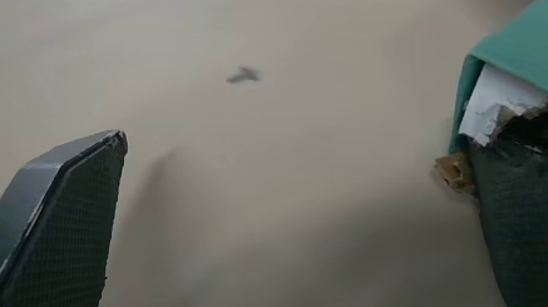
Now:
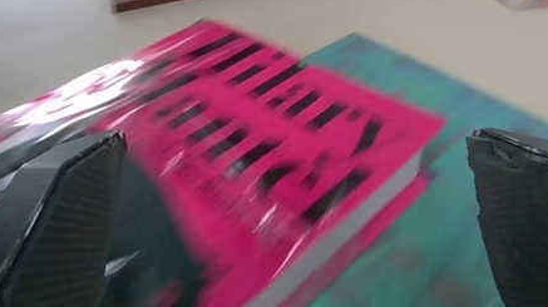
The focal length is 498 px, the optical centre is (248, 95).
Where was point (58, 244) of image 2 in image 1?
on the gripper
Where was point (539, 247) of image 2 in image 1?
on the gripper
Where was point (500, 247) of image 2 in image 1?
on the gripper
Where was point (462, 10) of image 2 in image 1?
out of view
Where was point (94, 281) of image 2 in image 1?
on the gripper
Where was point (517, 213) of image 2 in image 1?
on the gripper
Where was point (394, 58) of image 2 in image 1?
out of view
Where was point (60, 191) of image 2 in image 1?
on the gripper
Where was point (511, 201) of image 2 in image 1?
on the gripper
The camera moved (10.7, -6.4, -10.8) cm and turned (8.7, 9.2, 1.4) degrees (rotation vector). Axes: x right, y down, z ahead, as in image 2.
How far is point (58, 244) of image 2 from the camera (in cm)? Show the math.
In image 1: it moves with the camera, so can't triangulate
Depth by eye ≈ 6.9 cm
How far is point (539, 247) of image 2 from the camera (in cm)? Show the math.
In image 1: it moves with the camera, so can't triangulate
Depth by eye ≈ 7.4 cm
